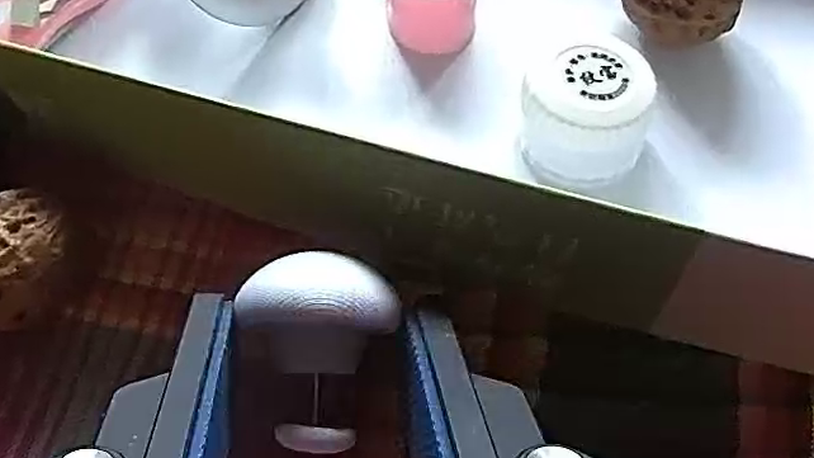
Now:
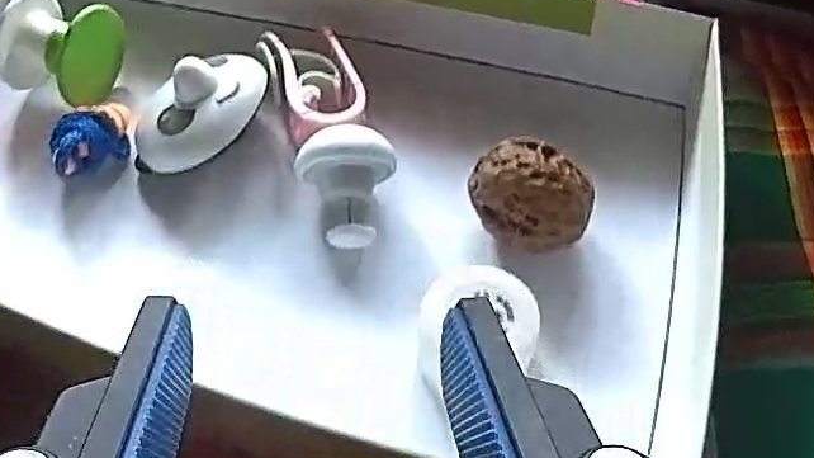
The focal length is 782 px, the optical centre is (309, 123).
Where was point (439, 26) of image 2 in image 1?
out of view
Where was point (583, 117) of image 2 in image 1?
out of view
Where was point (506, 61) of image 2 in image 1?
out of view
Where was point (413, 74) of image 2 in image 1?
out of view
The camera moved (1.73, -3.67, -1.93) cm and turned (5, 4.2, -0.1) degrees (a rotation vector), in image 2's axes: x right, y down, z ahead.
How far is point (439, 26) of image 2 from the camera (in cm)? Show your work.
Match in image 1: out of view, so can't triangulate
Depth ≈ 24.6 cm
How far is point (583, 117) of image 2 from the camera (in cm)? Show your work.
Match in image 1: out of view, so can't triangulate
Depth ≈ 22.9 cm
